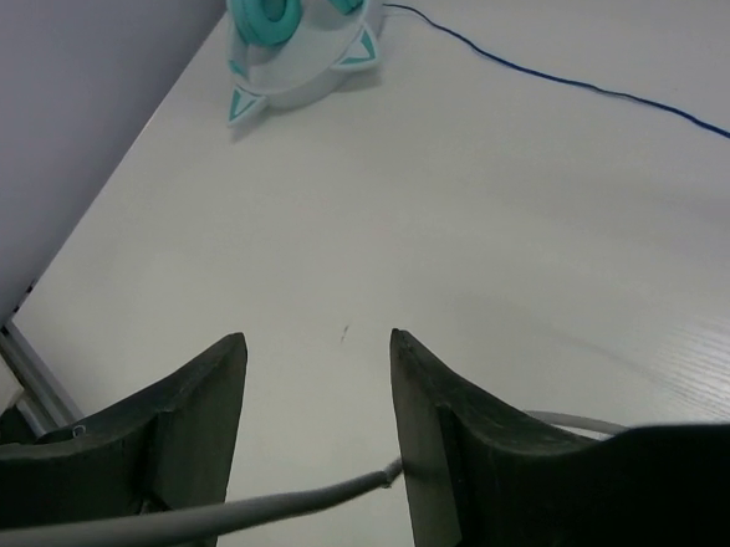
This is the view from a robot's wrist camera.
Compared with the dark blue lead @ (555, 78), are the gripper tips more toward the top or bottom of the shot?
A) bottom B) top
A
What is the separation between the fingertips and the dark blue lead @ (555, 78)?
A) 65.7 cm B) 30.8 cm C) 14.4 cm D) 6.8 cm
B
